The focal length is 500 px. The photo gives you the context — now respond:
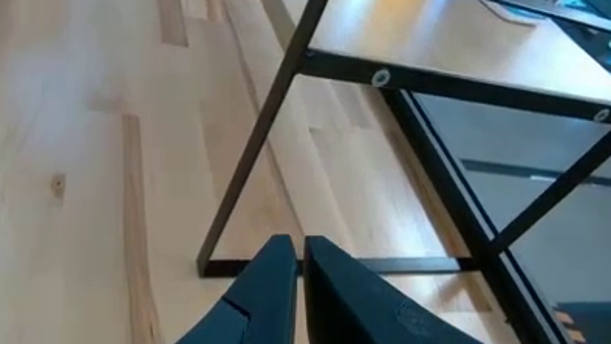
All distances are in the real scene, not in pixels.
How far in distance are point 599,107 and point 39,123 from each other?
11.94 inches

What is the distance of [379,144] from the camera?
42.2cm

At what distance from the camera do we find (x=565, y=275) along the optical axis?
6.116 ft

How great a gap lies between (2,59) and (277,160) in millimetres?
198

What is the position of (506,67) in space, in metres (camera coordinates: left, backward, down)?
(-0.089, -0.233, -0.046)

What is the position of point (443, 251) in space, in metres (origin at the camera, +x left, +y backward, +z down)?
(-0.094, -0.357, 0.055)

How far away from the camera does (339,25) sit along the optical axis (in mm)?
198

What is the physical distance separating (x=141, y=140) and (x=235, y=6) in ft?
0.76

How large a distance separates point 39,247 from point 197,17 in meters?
0.28

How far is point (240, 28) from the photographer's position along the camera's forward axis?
1.536 feet

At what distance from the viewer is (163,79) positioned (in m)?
0.37

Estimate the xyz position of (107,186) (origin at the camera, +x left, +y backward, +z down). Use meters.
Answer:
(0.114, -0.282, 0.008)

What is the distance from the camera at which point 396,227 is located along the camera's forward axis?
35.7 cm

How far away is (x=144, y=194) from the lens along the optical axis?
0.29m

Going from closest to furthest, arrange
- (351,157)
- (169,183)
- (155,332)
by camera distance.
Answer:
(155,332) < (169,183) < (351,157)

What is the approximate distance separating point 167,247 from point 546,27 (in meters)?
0.25

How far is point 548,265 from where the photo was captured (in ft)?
6.11

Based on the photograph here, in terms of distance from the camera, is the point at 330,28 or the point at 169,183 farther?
the point at 169,183

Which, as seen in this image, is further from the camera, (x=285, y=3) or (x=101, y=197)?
(x=101, y=197)

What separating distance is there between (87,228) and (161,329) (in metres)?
0.07

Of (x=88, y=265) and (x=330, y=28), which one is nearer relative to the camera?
(x=330, y=28)

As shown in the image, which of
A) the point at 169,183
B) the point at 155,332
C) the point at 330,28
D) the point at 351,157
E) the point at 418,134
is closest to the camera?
the point at 330,28

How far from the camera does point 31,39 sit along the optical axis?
1.134 feet
